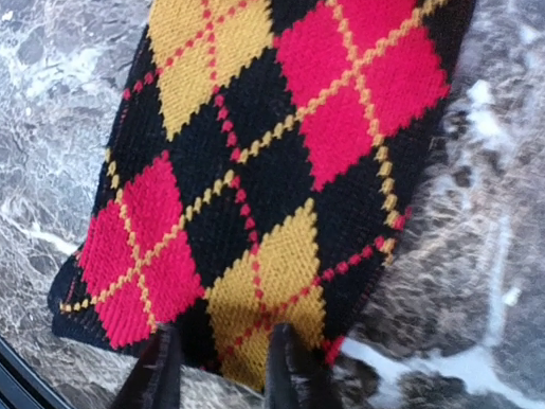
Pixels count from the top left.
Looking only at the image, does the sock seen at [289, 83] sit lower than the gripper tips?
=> no
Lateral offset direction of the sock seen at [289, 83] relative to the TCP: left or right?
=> right
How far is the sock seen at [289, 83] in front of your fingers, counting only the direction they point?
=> ~0.030 meters
